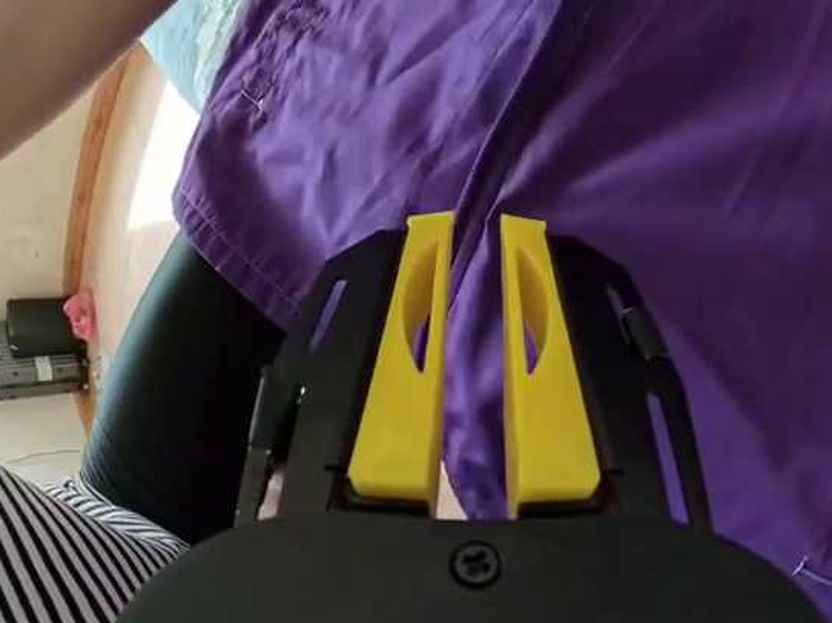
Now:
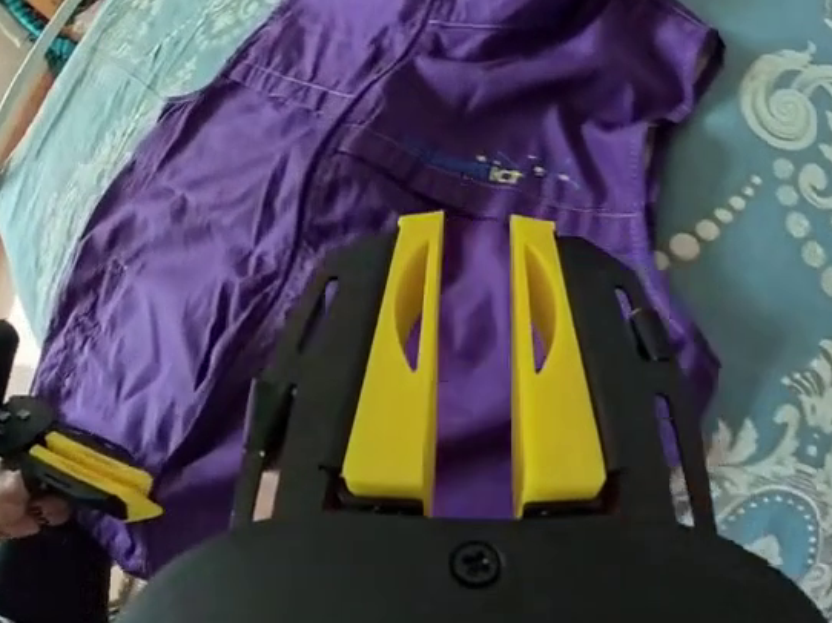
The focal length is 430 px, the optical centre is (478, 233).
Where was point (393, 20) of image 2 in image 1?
out of view
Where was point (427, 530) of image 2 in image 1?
on the gripper
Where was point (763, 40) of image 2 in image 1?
out of view
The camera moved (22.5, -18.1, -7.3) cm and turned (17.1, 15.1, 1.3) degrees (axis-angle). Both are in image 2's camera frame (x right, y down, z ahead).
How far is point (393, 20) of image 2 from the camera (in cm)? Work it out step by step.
Match in image 1: out of view, so can't triangulate
Depth ≈ 34.5 cm
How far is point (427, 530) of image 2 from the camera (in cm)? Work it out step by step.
Match in image 1: it moves with the camera, so can't triangulate
Depth ≈ 4.8 cm
